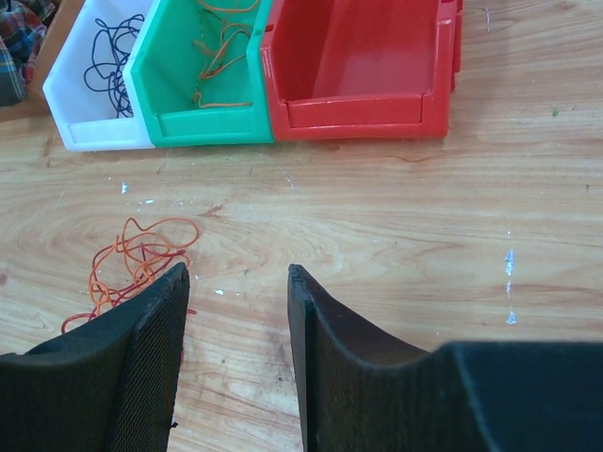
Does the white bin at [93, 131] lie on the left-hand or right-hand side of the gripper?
Left
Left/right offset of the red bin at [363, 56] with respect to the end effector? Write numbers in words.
Right by ninety-five millimetres
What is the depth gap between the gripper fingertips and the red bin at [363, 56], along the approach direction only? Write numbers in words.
Two hundred forty-three millimetres
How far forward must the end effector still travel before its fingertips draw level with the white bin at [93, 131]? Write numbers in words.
Two hundred forty-three millimetres
